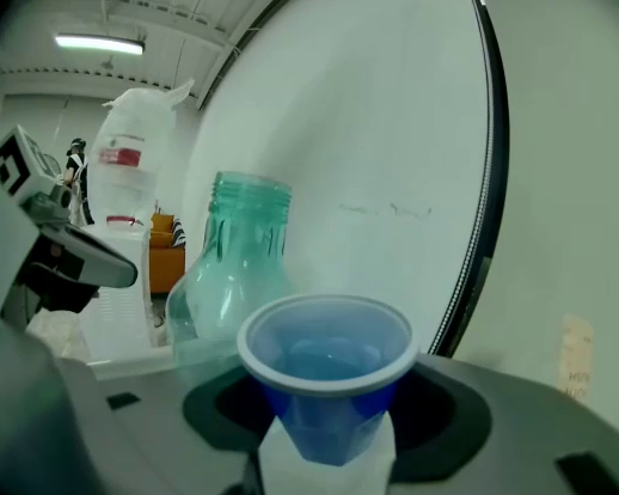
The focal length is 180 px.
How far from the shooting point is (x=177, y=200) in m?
2.893

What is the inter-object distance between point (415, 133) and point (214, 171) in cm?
94.2

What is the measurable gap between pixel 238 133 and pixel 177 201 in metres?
3.137

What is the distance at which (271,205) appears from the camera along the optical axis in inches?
5.15

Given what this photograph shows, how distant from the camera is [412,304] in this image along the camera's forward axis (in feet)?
0.475

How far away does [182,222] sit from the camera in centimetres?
206.3

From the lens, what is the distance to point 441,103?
5.02 inches

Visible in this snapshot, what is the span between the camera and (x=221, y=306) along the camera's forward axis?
0.420ft

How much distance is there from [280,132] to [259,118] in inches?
7.20

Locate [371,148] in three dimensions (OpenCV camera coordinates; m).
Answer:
(0.070, -0.117, 0.190)

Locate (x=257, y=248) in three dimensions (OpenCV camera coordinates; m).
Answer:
(-0.039, 0.000, 0.133)

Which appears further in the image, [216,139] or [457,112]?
[216,139]

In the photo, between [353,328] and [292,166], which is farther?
[292,166]

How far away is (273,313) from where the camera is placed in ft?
0.301

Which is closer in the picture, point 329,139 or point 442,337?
point 442,337

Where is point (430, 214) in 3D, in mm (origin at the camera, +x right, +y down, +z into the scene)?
(108, -31, 139)

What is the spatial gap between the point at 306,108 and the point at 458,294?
37.8cm

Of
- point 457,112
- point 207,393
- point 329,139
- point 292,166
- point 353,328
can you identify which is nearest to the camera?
point 207,393

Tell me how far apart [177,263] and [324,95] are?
1.719 meters

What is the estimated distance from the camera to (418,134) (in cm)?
14.8

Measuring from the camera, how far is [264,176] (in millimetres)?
389

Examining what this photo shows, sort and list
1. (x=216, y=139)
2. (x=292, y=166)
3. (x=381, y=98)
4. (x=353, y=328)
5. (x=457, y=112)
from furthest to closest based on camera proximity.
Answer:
(x=216, y=139) > (x=292, y=166) > (x=381, y=98) > (x=457, y=112) > (x=353, y=328)

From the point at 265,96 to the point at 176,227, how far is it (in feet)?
7.120
